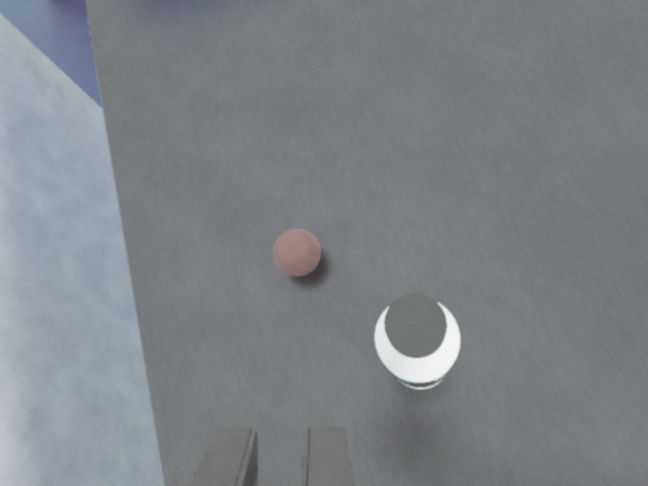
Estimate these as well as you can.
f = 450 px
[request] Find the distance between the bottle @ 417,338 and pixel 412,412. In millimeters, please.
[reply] 152 mm
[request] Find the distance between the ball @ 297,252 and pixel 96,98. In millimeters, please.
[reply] 1389 mm
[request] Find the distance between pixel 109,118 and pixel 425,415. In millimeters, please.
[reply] 442 mm
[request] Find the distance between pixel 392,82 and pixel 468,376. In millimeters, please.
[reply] 282 mm
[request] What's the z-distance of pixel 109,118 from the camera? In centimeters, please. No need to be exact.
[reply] 50 cm
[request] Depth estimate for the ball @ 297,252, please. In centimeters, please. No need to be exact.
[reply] 36 cm
